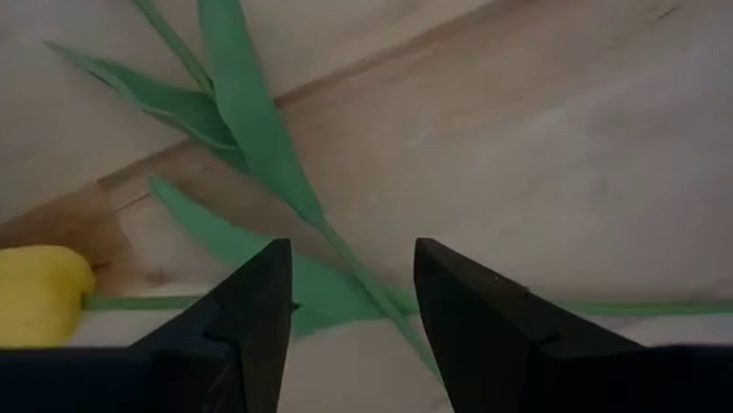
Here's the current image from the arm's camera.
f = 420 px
How far do you have to raise or lower the gripper, in its own frame, to point straight at the yellow tulip at (4,296)? Tell me briefly. Roughly 3.5 centimetres down.
Forward gap along the approach axis between gripper tips and the yellow tulip at (4,296)? Tell me briefly. Roughly 3.2 centimetres.
The yellow tulip at (4,296), relative to the gripper: left side or right side? Tell me briefly. Should be left.
